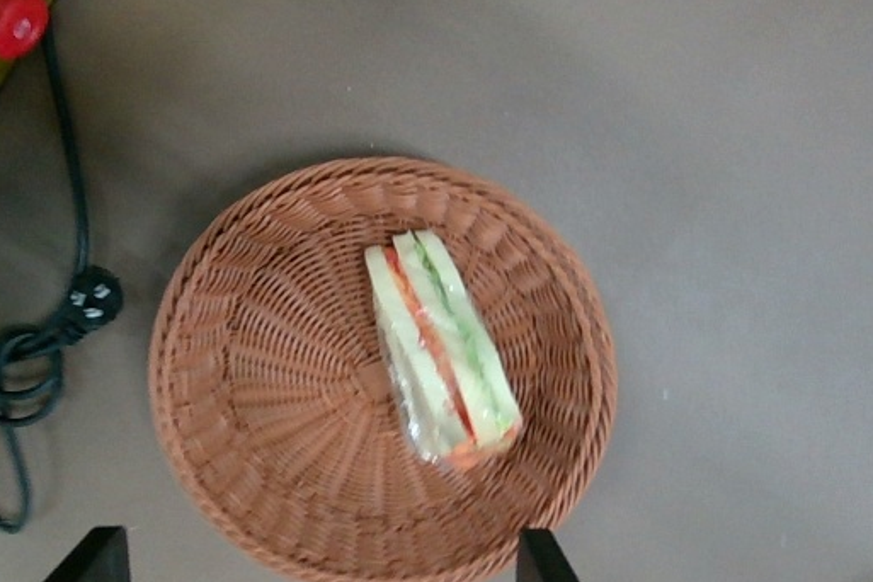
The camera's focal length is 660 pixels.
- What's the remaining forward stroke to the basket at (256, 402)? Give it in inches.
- Approximately 11.7 in.
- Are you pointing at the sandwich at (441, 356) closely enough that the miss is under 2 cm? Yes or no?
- no
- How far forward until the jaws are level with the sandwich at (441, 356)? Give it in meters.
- 0.201 m in the pointing direction.
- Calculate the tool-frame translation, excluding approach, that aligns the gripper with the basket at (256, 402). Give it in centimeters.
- It's 7.1 cm left and 5.2 cm down.
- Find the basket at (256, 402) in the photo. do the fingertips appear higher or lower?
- In the photo, the fingertips appear lower than the basket at (256, 402).
